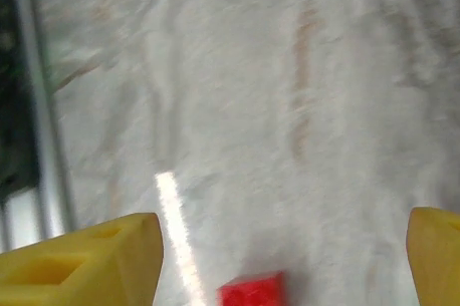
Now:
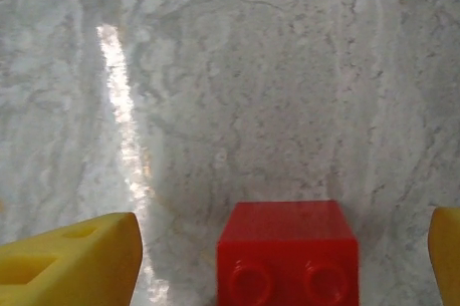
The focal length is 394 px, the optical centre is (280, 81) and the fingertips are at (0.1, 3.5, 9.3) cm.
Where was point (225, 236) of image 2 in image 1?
[225, 284]
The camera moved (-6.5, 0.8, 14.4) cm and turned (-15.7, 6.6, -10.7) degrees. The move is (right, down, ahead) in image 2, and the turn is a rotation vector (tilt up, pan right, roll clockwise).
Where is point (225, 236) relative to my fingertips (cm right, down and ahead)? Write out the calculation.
Match in image 1: (225, 284)
Lens distortion: too large to triangulate
Depth ≈ 9.1 cm
Right of the camera = (x − centre x) × depth ÷ focal length = (225 − 280) × 9.1 ÷ 394 = -1.3 cm
Down from the camera = (y − centre y) × depth ÷ focal length = (236 − 81) × 9.1 ÷ 394 = 3.6 cm
From the fingertips = (right, down, depth) − fingertips = (-1.3, 3.6, 9.1) − (0.1, 3.5, 9.3) = (-1.4, 0.1, -0.2) cm
Between the fingers? yes
